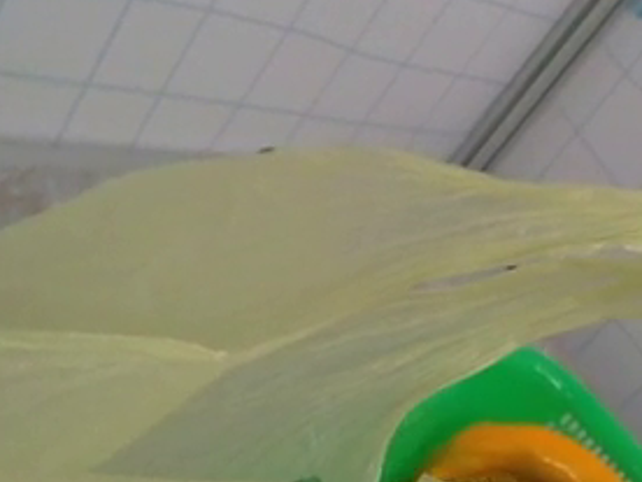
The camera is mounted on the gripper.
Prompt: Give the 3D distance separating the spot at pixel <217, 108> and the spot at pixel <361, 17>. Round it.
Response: 0.14 meters

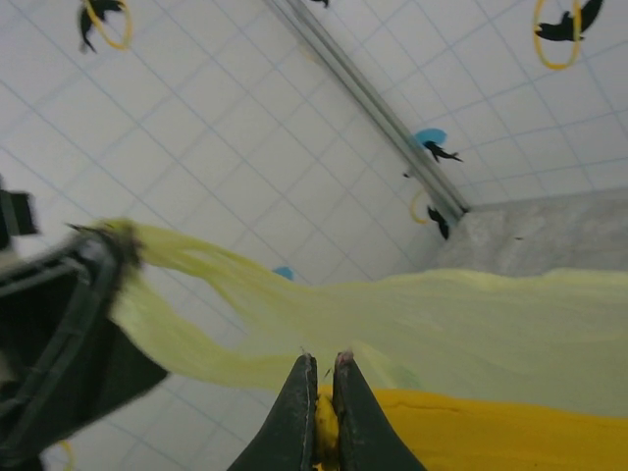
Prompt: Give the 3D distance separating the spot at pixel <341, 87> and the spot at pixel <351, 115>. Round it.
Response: 0.05 meters

